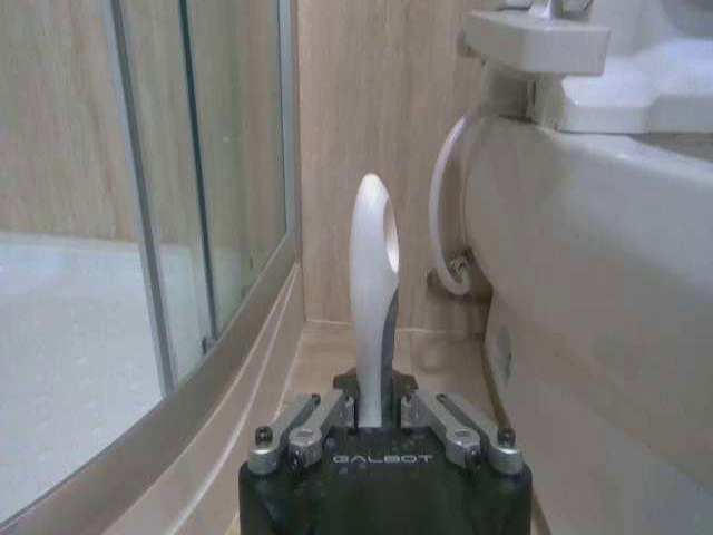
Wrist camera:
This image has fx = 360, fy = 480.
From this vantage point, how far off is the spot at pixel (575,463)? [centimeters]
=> Approximately 47.2cm.
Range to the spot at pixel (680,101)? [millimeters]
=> The camera is 409mm from the spot at pixel (680,101).
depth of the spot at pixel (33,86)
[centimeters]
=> Maybe 81.7cm.
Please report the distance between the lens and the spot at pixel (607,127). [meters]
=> 0.398m from the camera.
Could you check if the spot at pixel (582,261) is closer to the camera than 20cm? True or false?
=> false
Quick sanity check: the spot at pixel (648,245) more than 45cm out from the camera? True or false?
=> false
